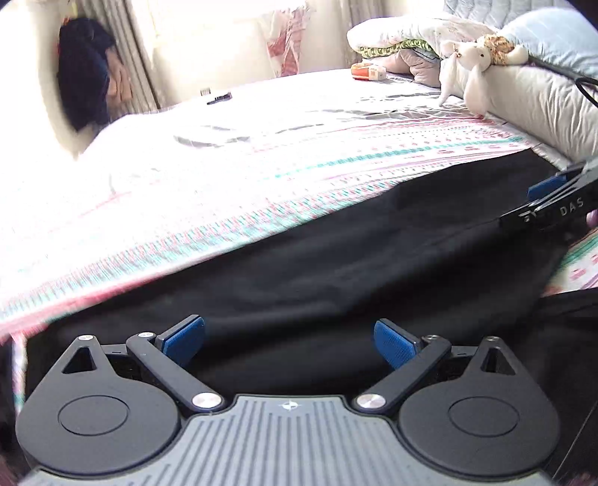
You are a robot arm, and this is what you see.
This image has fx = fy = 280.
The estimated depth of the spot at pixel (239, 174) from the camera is 440 millimeters.
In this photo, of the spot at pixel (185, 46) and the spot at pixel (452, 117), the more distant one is the spot at pixel (185, 46).
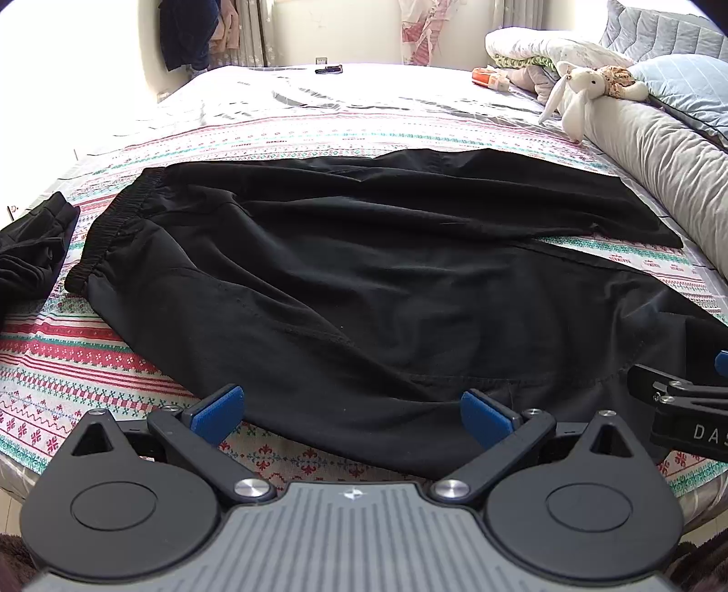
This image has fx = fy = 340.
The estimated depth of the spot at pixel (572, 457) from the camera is 63 millimeters.
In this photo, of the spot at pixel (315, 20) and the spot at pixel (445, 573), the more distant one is the spot at pixel (315, 20).
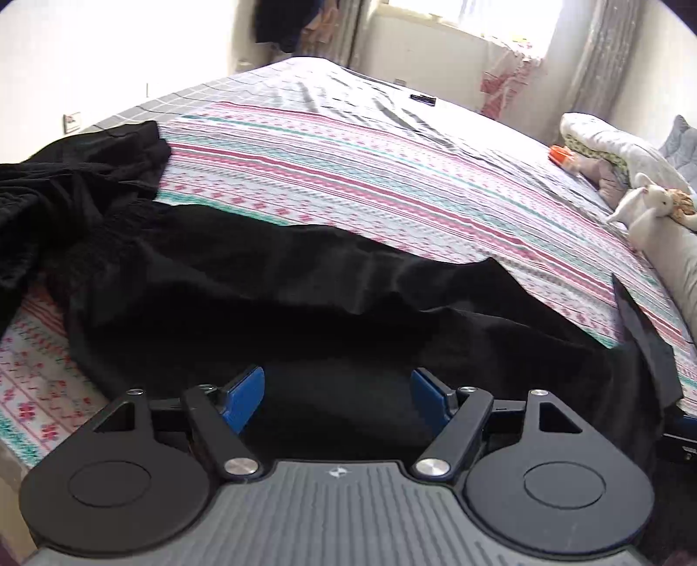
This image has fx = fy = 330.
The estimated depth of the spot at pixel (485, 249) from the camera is 384 millimeters.
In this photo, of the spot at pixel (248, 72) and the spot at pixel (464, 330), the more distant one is the spot at pixel (248, 72).
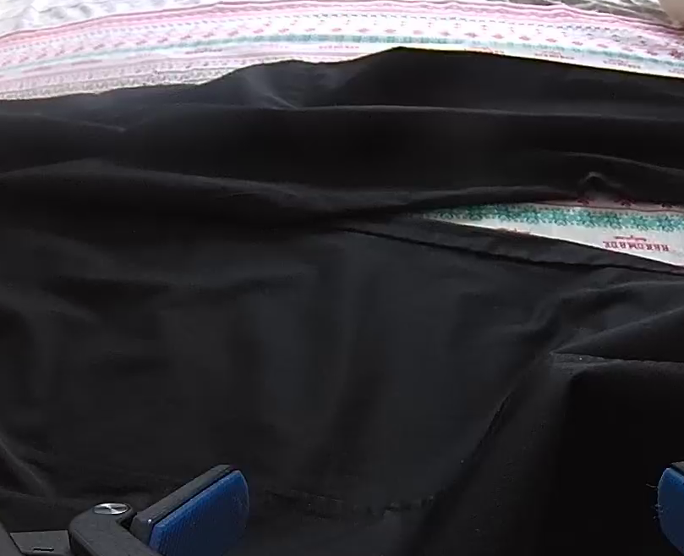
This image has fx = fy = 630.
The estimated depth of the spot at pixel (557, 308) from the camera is 281 millimeters.
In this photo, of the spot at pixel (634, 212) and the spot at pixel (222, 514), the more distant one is the spot at pixel (634, 212).
